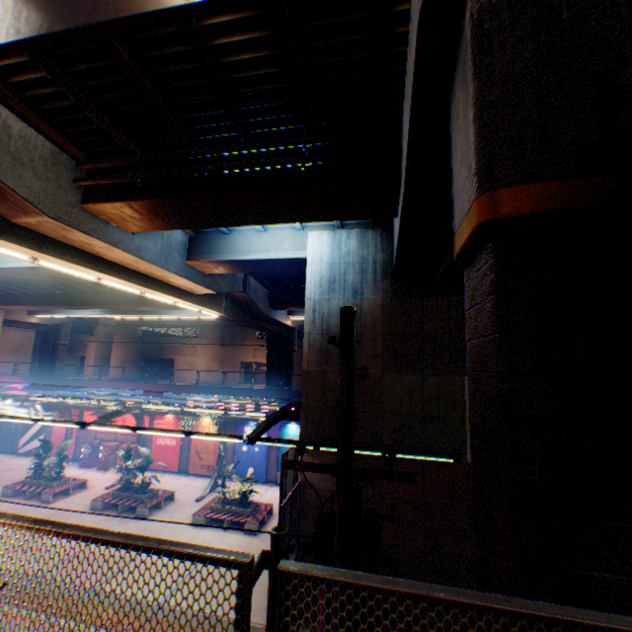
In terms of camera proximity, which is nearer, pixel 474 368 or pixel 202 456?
pixel 474 368

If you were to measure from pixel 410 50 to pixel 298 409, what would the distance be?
15.9 metres

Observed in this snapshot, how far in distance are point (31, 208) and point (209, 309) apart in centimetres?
1154

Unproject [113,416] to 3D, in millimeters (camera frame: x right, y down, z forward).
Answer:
(-9151, 4520, 14250)

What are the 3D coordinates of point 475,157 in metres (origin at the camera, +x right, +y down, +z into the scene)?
(1.78, -1.77, 3.53)

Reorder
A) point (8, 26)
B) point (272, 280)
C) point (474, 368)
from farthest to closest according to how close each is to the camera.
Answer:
1. point (272, 280)
2. point (8, 26)
3. point (474, 368)

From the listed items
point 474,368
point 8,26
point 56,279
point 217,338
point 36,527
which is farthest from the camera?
point 217,338

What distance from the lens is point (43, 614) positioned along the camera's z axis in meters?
11.4

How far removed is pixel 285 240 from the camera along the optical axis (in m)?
14.1

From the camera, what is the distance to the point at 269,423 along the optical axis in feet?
43.3

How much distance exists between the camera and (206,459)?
25.5 meters

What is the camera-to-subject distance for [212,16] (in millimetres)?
6016

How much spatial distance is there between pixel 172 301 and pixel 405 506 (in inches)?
582

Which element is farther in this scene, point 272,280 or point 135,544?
point 272,280

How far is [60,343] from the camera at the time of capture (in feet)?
138

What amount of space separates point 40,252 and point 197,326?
42.2 m

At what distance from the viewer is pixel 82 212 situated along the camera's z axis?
9.77 m

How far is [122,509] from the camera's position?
19094 mm

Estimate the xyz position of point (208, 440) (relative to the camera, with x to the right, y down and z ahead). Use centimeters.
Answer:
(-870, 1014, 2566)

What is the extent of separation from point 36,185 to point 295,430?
2100 centimetres

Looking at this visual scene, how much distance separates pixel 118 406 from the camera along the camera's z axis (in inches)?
637

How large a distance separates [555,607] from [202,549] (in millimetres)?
1607

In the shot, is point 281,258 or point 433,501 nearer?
point 433,501
